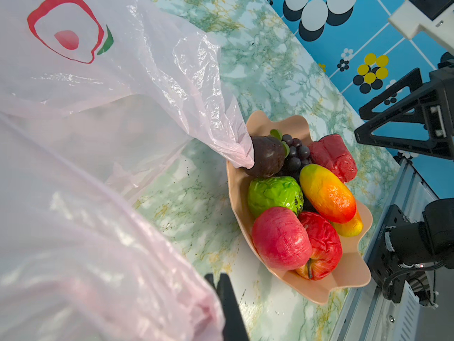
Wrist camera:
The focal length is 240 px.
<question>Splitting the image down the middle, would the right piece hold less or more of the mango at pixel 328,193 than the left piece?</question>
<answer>more</answer>
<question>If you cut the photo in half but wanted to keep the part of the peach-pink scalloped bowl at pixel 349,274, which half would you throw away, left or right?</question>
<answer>left</answer>
